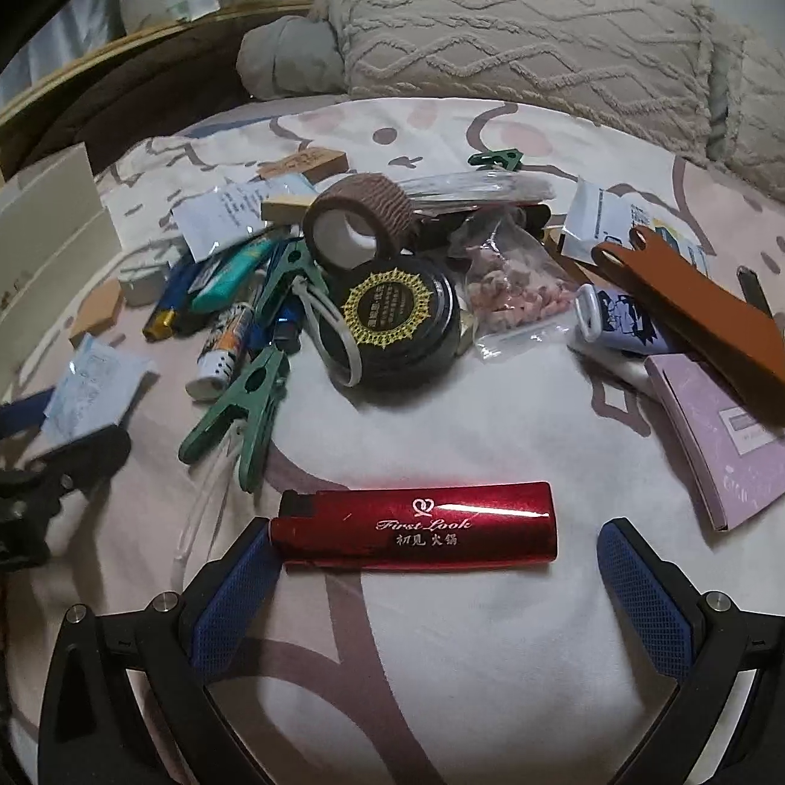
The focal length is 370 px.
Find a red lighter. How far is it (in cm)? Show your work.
Location: (418, 526)
Endpoints: (412, 488), (415, 571)
Span in pixels = sqrt((415 - 412)**2 + (571 - 488)**2) = 83 px
True span ~ 2.2 cm
Distance = focal length * true span / span in pixels = 370 * 2.2 / 83 = 9.8 cm
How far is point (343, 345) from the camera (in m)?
0.116
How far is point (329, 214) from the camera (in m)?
0.122
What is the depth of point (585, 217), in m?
0.148
